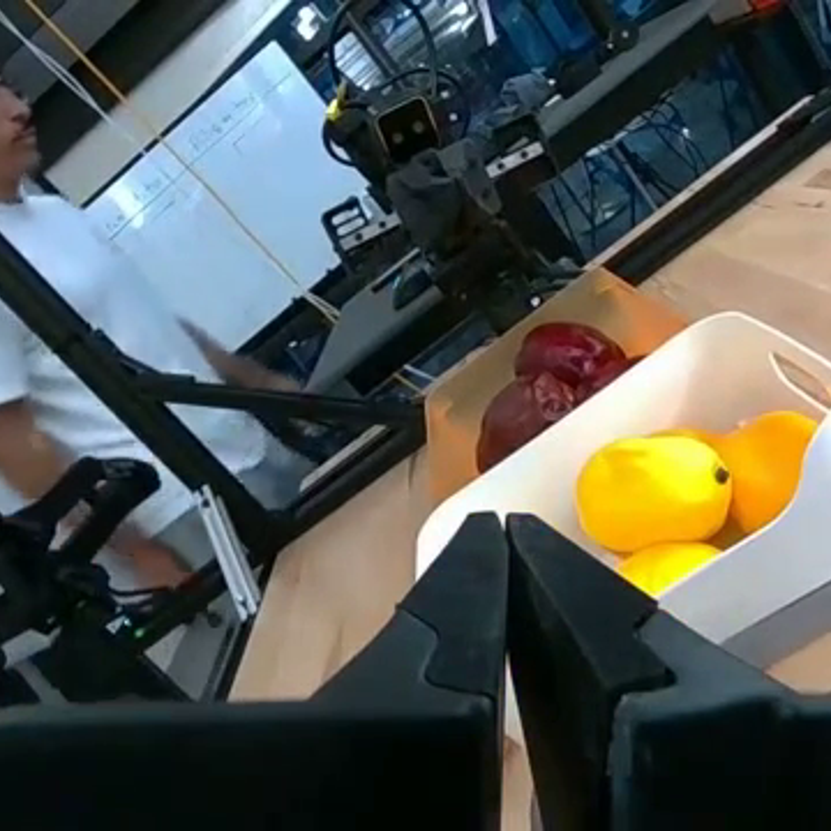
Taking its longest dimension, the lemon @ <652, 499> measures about 2.4 inches.
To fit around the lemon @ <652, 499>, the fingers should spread 1.6 inches.
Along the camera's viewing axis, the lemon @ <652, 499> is 11.8 inches out.
